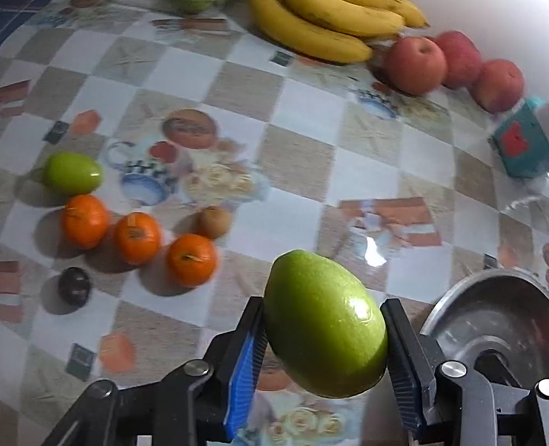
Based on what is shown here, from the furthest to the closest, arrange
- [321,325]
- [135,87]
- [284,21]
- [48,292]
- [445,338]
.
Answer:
[284,21] → [135,87] → [445,338] → [48,292] → [321,325]

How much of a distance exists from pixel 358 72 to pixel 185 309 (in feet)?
1.012

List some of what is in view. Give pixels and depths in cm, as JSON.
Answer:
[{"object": "brown fruit", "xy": [214, 222], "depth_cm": 23.6}, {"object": "teal box", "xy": [528, 141], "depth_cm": 29.7}, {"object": "large green fruit", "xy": [324, 324], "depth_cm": 9.0}, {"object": "small green fruit", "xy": [73, 173], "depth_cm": 21.8}]

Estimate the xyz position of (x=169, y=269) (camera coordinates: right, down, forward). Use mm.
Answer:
(-72, 32, 219)

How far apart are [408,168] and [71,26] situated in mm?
435

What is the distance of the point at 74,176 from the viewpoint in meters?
0.219

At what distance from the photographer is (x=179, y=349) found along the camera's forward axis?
21.9cm

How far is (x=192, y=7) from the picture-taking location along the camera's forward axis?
32.5 centimetres

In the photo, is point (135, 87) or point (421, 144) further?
point (421, 144)

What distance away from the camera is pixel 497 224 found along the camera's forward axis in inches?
11.98

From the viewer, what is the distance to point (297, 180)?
11.11 inches

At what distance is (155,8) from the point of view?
0.335m

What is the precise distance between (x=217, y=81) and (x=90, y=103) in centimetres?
13.1

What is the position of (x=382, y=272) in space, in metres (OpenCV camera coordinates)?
(0.090, 0.042, 0.265)

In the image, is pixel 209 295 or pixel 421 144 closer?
pixel 209 295

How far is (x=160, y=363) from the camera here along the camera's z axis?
8.38 inches

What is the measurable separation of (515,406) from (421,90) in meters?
0.358

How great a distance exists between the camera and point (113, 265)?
23.1 centimetres
